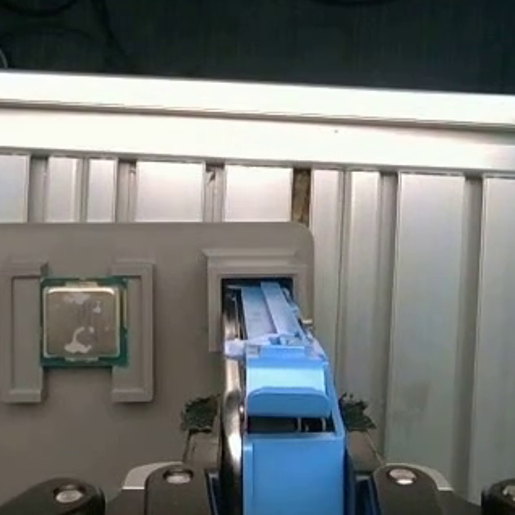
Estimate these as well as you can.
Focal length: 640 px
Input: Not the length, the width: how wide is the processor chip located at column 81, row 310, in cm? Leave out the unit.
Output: 3.4
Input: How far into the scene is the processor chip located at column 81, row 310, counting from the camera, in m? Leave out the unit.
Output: 0.270
